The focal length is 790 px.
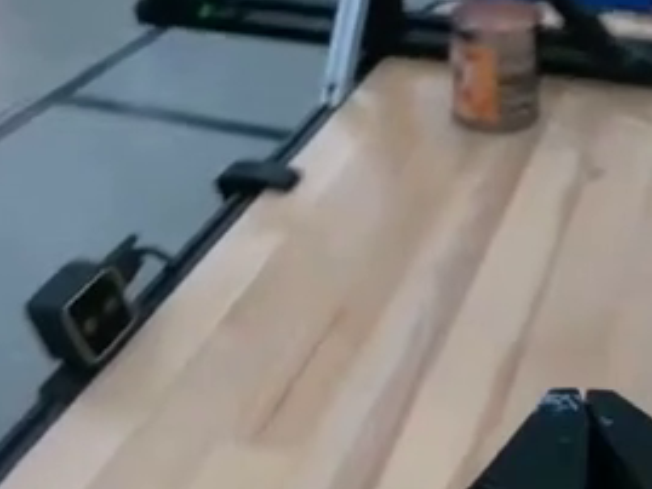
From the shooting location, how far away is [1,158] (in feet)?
8.591

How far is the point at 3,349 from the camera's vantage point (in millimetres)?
1894

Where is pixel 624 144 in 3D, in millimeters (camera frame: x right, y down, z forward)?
(245, -84, 618)

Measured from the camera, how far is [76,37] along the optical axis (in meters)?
3.330

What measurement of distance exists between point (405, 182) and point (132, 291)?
21.1 centimetres

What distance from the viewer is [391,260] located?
1.764ft

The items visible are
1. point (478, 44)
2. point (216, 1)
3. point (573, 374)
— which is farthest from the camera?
point (216, 1)

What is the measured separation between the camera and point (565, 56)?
0.713m

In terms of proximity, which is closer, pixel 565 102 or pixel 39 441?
pixel 39 441

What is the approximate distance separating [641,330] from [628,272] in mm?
56

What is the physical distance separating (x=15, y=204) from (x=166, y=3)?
5.425 ft

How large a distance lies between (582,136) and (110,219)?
1.802m

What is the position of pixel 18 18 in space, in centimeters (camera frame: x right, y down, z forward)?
(-119.2, -90.1, 353.1)

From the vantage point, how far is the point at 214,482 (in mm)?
414

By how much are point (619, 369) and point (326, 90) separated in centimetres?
40.3

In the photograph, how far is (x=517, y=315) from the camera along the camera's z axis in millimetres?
477

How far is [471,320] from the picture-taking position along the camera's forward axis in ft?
1.575

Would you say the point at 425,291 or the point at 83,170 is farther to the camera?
the point at 83,170

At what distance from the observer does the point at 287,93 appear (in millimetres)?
2792

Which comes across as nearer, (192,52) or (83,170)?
(83,170)

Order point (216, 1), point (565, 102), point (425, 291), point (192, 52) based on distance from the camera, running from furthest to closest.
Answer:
point (192, 52), point (216, 1), point (565, 102), point (425, 291)

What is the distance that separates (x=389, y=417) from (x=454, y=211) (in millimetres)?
197

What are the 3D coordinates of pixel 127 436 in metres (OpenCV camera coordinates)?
(-0.103, 0.104, 0.449)
